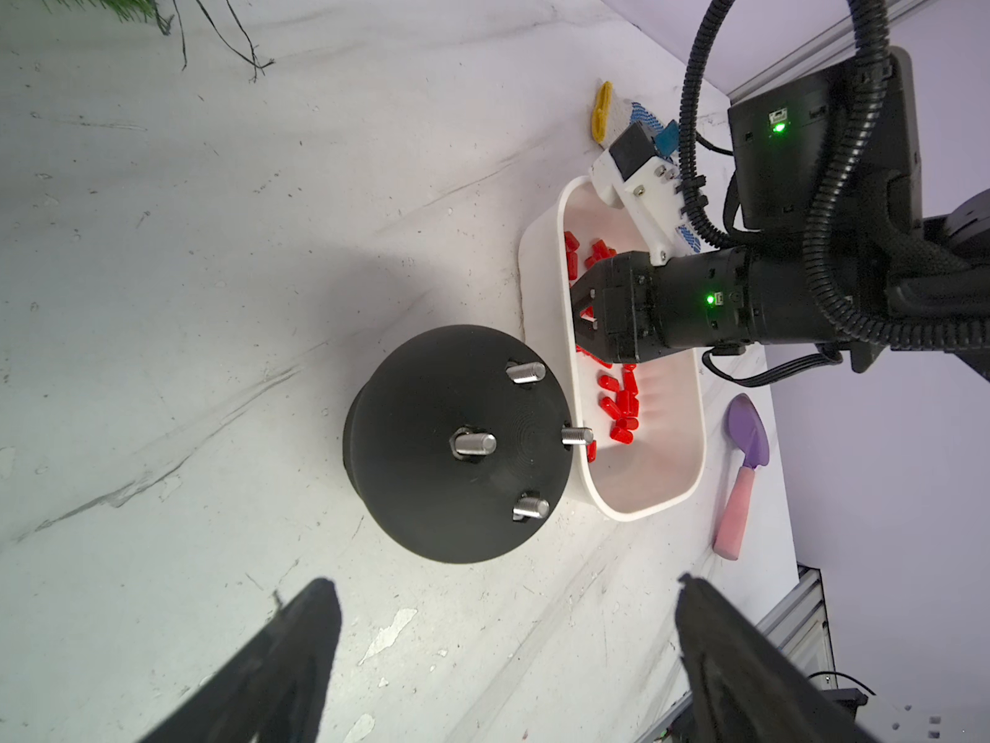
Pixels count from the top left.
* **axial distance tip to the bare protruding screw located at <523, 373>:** 10.7 cm
